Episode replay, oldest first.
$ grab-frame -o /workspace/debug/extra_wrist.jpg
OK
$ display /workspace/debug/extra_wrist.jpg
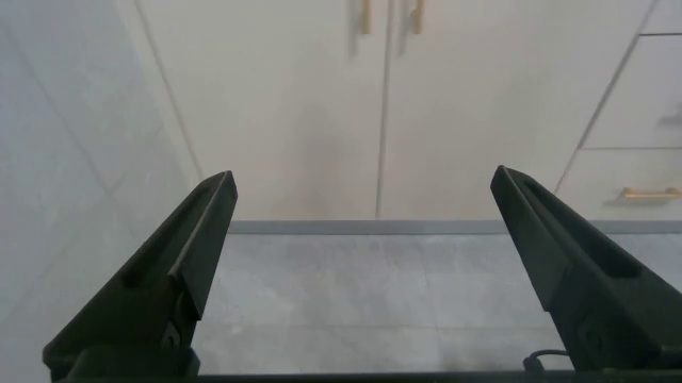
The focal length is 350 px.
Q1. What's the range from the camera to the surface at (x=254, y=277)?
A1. 85.4 cm.

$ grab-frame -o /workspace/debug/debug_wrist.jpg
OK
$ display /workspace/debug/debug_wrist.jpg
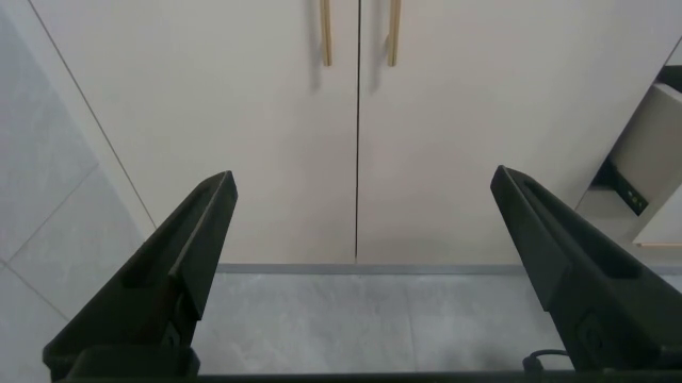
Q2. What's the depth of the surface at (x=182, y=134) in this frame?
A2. 50.6 cm.

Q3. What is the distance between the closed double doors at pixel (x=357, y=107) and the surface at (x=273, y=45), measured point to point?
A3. 13.6 cm.

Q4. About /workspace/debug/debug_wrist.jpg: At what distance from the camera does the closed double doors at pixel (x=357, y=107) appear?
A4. 48.0 cm.

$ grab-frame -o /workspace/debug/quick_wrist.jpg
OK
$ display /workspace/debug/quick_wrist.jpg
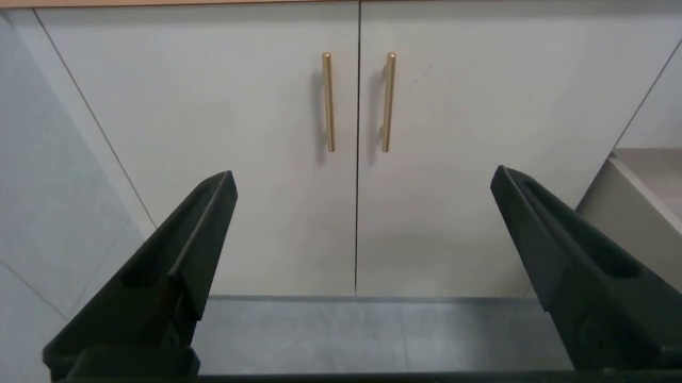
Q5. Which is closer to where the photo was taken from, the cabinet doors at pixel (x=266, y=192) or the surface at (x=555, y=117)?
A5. The surface at (x=555, y=117).

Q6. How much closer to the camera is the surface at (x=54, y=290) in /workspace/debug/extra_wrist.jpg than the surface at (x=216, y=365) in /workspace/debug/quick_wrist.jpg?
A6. 39.7 cm.

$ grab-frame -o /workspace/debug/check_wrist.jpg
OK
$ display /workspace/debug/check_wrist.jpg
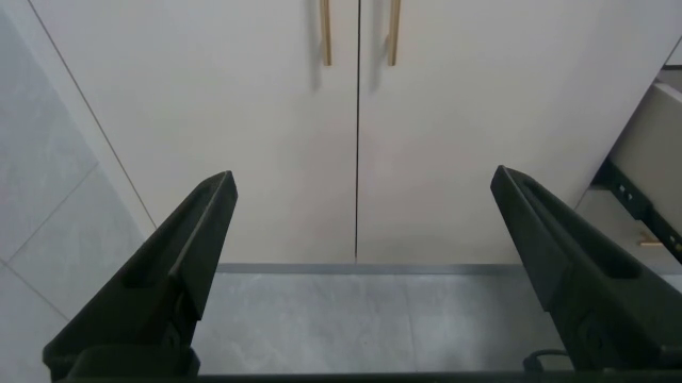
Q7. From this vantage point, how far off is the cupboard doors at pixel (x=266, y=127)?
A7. 50.0 cm.

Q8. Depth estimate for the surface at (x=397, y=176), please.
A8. 56.7 cm.

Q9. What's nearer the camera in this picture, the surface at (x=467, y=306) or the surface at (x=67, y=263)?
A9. The surface at (x=67, y=263).

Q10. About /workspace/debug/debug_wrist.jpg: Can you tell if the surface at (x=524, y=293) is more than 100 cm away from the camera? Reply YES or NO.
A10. NO.

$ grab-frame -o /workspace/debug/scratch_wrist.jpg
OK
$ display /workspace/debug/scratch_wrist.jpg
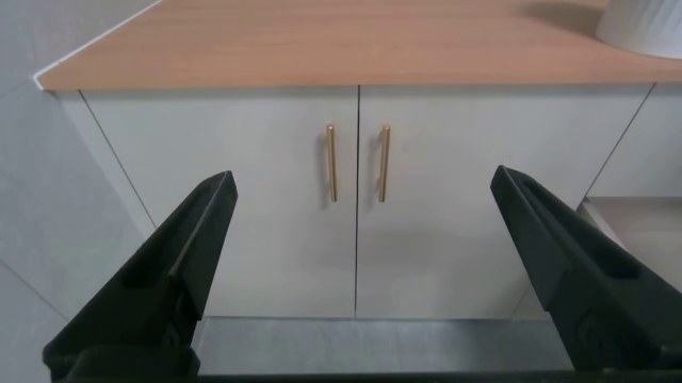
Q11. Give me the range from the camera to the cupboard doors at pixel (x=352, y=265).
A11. 72.8 cm.

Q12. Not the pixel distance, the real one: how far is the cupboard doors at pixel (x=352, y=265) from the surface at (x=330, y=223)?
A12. 14.3 cm.

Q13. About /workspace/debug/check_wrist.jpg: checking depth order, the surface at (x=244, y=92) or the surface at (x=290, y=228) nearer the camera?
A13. The surface at (x=244, y=92).

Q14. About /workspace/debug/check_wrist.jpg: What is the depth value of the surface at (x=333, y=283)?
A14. 81.0 cm.

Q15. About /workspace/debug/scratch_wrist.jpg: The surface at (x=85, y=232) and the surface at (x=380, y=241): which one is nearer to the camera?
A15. The surface at (x=85, y=232).

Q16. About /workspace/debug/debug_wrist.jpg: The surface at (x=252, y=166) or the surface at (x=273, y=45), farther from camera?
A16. The surface at (x=252, y=166).

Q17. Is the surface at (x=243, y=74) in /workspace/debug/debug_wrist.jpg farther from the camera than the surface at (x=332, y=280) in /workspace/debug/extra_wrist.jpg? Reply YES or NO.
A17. NO.

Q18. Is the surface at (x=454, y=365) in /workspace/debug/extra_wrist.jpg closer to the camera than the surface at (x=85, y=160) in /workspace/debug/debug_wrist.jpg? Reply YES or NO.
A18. NO.

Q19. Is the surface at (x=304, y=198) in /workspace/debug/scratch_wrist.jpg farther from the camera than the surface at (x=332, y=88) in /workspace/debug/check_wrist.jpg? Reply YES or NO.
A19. YES.

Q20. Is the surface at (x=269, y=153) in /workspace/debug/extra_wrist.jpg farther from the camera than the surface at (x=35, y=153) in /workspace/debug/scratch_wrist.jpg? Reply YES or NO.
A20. YES.

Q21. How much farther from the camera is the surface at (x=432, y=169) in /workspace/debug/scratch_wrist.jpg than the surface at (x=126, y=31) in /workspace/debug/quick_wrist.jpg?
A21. 14.7 cm.

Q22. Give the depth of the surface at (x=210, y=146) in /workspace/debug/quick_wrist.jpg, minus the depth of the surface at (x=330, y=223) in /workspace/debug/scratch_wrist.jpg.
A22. -11.7 cm.

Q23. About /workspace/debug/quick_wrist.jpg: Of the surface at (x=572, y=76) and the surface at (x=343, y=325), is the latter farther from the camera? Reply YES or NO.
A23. YES.

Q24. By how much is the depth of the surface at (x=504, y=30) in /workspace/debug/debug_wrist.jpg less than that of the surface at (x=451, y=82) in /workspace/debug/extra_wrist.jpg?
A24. 19.4 cm.

